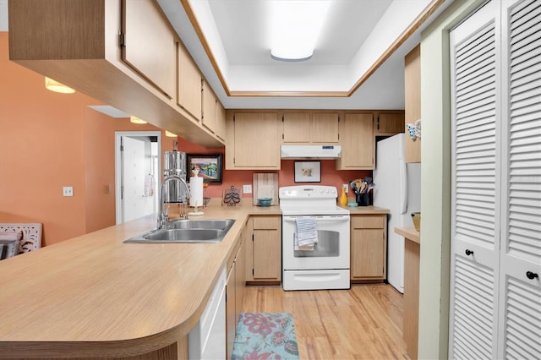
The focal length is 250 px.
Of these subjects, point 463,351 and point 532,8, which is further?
point 463,351

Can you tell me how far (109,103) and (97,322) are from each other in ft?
3.94

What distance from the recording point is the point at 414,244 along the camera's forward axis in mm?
1666

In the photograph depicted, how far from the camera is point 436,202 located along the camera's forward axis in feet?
4.48

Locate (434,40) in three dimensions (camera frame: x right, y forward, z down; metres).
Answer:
(0.89, 1.37, -0.76)

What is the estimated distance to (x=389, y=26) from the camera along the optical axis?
1707mm

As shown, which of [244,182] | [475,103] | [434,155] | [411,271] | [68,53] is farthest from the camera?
[244,182]

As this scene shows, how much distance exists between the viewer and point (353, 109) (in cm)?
319

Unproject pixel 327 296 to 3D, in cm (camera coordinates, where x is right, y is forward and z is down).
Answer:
(61, 267, 124)

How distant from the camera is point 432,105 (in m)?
1.39

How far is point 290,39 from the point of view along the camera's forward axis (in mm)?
1896

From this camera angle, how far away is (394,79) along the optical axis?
7.21 ft

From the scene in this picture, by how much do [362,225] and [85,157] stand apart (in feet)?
11.5

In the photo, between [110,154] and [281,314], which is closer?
[281,314]

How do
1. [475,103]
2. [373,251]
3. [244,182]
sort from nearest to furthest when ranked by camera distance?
[475,103]
[373,251]
[244,182]

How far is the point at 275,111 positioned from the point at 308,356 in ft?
8.32

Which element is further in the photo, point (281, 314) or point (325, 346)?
point (281, 314)

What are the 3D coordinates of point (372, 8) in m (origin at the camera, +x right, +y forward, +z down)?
(0.70, 1.72, -1.17)

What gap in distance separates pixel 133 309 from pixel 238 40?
210 cm

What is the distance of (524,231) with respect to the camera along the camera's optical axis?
3.06 feet

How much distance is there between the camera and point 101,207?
3713 mm

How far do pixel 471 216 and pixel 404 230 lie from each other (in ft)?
2.04

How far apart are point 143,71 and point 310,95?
184cm
